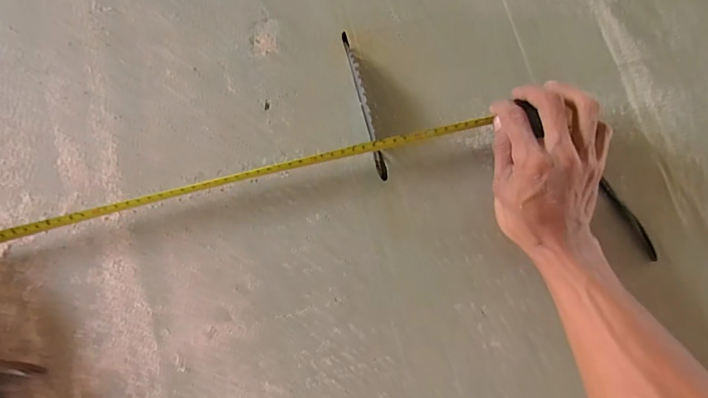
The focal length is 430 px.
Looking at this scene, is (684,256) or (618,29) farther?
(618,29)

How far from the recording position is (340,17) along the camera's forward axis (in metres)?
0.445

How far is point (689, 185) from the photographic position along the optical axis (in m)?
0.415

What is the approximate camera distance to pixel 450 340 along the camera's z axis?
1.250 ft

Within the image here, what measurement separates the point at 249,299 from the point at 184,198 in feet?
0.371

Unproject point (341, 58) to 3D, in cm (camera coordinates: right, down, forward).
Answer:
(-1.2, -14.2, 43.3)

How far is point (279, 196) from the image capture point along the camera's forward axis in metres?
0.403

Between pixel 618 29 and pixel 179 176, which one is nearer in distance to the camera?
pixel 179 176

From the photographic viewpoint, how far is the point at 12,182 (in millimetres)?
402

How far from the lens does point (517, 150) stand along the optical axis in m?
0.357

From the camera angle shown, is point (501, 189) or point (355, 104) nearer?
point (501, 189)

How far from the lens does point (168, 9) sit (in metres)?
0.445

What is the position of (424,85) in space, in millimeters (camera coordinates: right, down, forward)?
(70, -113, 427)

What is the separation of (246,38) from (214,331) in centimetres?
28.7

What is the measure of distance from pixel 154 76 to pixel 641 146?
0.488 meters

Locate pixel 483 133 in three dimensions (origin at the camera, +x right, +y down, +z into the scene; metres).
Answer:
(0.127, -0.064, 0.421)

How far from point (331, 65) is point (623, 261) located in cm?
33.6

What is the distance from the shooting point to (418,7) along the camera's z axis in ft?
1.483

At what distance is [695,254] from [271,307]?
1.302 ft

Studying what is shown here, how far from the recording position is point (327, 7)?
1.469 ft

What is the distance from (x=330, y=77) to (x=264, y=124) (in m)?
0.081
